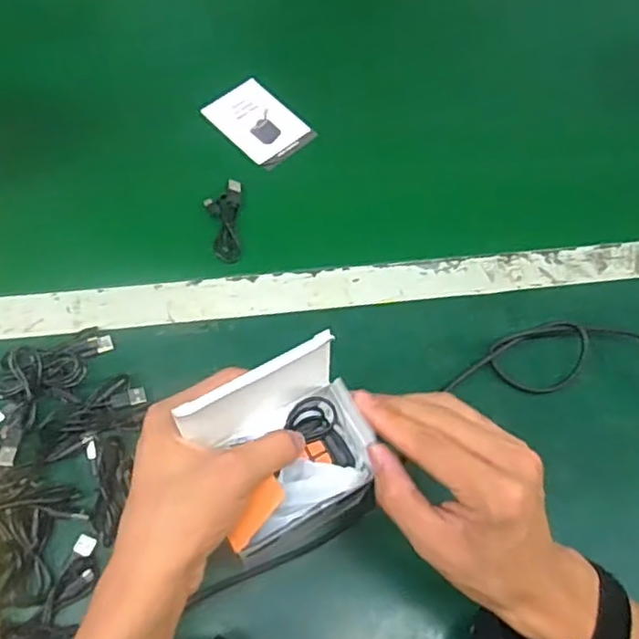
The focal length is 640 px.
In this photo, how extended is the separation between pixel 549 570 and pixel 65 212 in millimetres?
697

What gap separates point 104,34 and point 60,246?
0.862 ft

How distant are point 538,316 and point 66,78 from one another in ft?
1.973

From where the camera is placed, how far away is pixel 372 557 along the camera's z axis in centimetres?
46.3

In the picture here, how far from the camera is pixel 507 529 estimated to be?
1.083 ft

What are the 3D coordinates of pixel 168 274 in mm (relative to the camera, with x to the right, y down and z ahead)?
(-213, -64, 898)

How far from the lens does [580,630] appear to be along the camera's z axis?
358 mm

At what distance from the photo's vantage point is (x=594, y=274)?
1.956 feet

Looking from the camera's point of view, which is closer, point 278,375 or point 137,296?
point 278,375

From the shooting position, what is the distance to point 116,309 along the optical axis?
1.757 ft

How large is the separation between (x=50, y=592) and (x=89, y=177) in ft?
1.789

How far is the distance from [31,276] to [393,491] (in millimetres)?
617

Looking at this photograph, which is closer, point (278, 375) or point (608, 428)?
point (278, 375)

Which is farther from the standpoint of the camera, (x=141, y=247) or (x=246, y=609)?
(x=141, y=247)

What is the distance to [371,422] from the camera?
357 mm

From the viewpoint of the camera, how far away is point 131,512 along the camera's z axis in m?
0.328

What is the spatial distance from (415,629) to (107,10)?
717 mm

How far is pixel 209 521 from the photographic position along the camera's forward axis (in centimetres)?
32.7

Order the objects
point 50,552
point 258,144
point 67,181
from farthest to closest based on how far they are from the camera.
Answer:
point 67,181, point 258,144, point 50,552

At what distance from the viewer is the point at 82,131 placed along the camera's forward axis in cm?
79.0

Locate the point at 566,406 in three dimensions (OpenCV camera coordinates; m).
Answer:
(0.209, 0.074, 0.539)

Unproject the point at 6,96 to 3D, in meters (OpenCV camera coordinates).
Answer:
(-0.361, -0.258, 0.736)

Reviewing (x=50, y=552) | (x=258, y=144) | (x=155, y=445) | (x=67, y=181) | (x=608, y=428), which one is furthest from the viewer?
(x=67, y=181)
